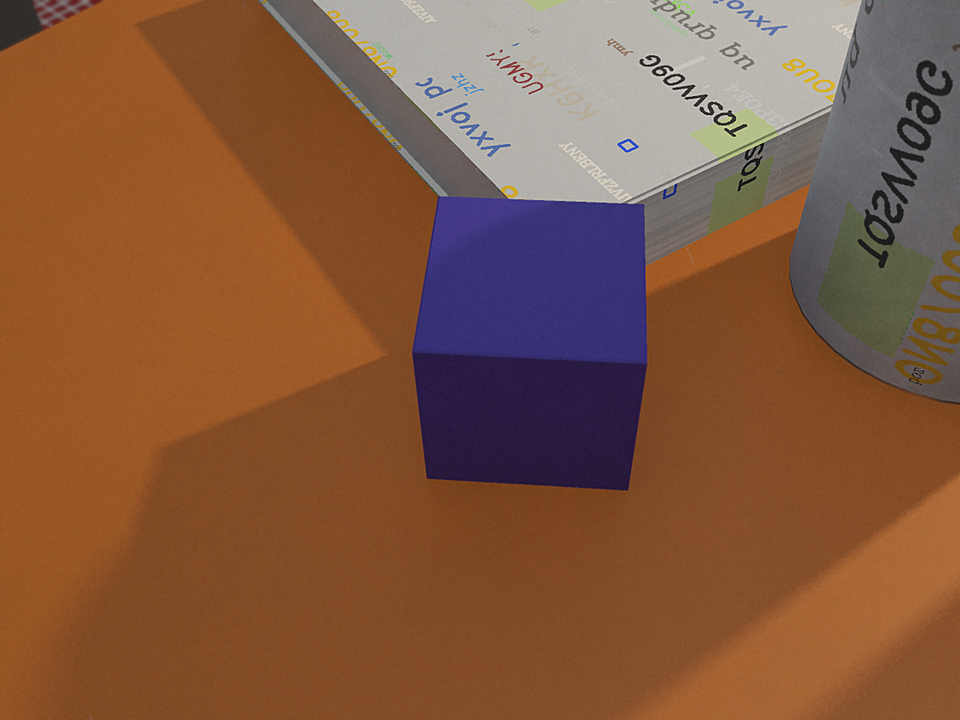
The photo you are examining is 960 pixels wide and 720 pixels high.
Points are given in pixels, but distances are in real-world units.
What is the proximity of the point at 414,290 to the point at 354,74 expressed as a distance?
0.082 metres

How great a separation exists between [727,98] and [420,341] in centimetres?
12.4

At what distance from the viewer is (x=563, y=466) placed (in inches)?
8.71

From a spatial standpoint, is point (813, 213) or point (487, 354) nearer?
point (487, 354)

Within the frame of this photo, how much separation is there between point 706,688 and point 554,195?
11.6cm

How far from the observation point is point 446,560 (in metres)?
0.217

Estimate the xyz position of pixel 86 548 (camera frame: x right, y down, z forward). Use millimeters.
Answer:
(-83, 40, 221)

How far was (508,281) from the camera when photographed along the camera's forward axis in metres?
0.207

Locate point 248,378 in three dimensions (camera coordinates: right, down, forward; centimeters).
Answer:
(-5.5, 0.4, 25.0)

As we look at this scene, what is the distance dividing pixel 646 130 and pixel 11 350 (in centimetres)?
16.6

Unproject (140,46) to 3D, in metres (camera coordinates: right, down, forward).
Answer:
(-0.110, -0.101, 0.339)

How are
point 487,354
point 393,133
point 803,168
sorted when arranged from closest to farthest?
1. point 487,354
2. point 803,168
3. point 393,133

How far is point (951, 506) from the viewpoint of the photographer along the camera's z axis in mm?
222

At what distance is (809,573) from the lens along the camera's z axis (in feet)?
0.699

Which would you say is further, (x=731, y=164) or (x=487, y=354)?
(x=731, y=164)

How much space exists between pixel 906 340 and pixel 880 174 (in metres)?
0.039

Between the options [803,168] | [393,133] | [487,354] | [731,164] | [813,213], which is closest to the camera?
[487,354]

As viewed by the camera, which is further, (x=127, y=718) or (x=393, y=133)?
(x=393, y=133)

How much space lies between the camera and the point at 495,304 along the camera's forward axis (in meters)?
0.203

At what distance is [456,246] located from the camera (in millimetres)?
214

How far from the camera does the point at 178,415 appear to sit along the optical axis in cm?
24.3

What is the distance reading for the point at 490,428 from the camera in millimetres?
213

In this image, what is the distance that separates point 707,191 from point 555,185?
4.0cm
